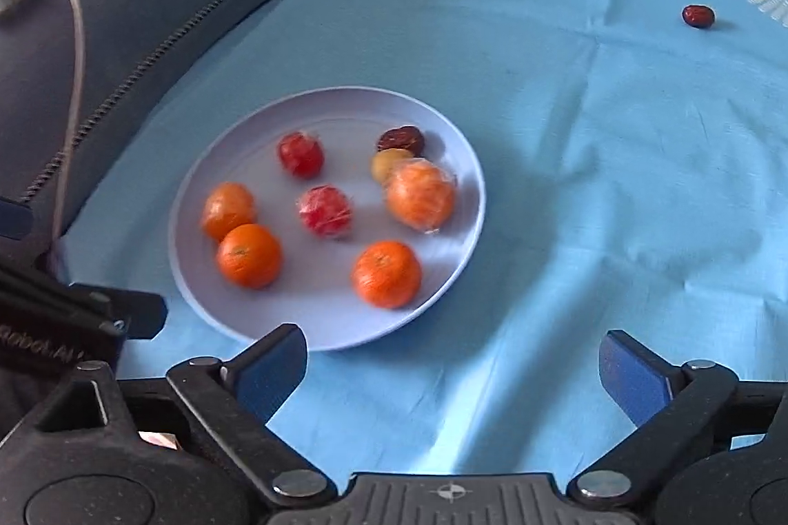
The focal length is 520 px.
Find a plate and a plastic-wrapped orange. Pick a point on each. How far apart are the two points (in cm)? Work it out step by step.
Plate: pixel (314, 297), depth ≈ 28.4 cm
Plastic-wrapped orange: pixel (421, 191), depth ≈ 29.4 cm
Gap in the image plane ≈ 8.6 cm
Depth gap = 29.4 - 28.4 = 1.0 cm
Total distance = √(gap in the image plane² + depth gap²) = √(8.6² + 1.0²) = 8.7 cm
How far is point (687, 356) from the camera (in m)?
0.256
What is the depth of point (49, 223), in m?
0.293
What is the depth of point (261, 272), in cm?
27.8
